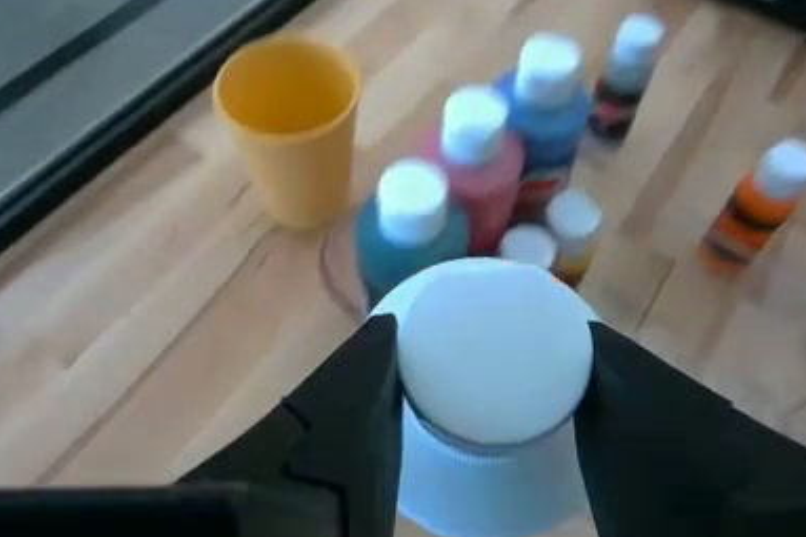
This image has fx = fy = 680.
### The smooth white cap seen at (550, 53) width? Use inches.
roughly 1.1 in

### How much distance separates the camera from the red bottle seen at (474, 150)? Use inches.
11.6 in or so.

